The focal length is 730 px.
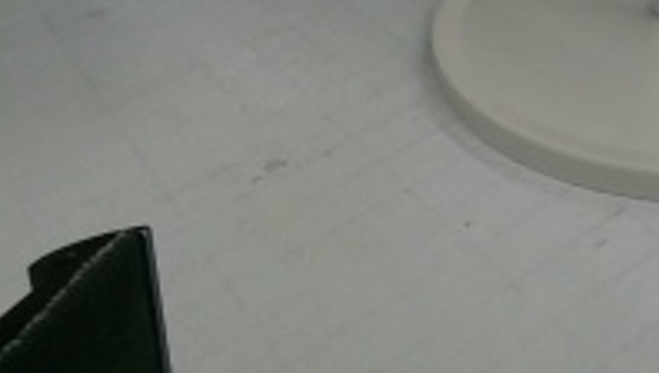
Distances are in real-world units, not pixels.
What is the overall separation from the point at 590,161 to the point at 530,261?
42mm

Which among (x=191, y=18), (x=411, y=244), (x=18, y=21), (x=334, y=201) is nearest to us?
(x=411, y=244)

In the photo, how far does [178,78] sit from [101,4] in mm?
107

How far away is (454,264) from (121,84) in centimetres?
19.9

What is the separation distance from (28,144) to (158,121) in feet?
0.187

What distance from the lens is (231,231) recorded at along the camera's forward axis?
262 mm

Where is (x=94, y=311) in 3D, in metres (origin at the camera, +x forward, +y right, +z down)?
(0.082, -0.025, 0.014)

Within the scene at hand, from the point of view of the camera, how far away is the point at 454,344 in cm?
20.4

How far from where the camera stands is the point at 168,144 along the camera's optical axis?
0.310 meters

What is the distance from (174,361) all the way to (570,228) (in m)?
0.130

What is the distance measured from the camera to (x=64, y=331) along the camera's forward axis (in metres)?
0.077

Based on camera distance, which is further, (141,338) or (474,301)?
(474,301)

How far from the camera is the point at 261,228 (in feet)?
0.851

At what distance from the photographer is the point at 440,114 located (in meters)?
0.287

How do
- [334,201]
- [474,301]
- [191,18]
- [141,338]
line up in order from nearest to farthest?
[141,338] < [474,301] < [334,201] < [191,18]

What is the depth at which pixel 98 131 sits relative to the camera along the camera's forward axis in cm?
32.8

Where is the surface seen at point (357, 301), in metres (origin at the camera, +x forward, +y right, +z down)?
(0.224, 0.009, 0.036)

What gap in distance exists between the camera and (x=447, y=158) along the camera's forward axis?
266 mm

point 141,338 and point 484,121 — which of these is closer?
point 141,338

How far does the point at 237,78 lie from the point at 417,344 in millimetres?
174

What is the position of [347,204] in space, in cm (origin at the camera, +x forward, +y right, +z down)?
(25.9, 0.7, 0.7)

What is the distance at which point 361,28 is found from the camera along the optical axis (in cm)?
35.0

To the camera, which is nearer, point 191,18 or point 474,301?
point 474,301
